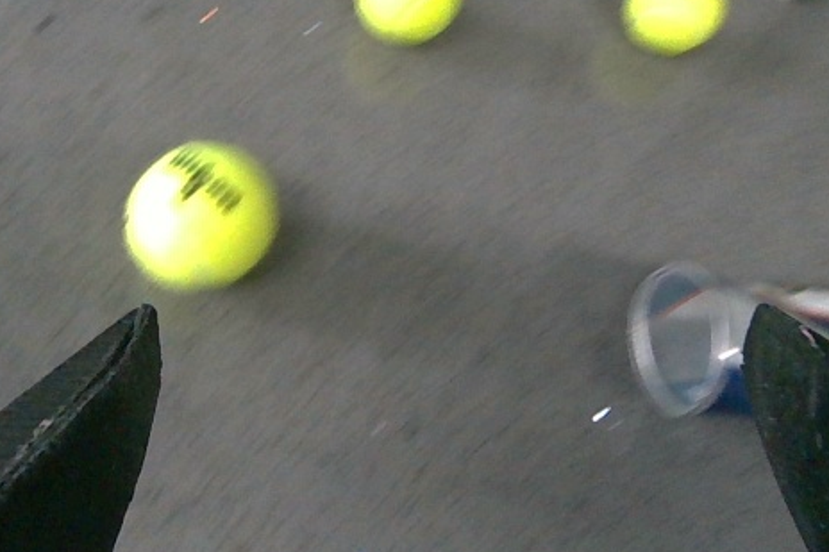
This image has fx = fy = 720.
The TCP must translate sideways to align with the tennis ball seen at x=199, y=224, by 8.9cm left.
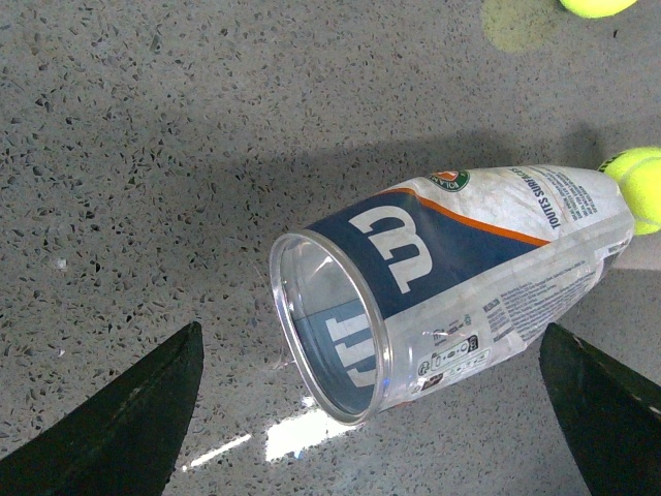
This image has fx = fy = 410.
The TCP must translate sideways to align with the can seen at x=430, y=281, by 2.5cm right.
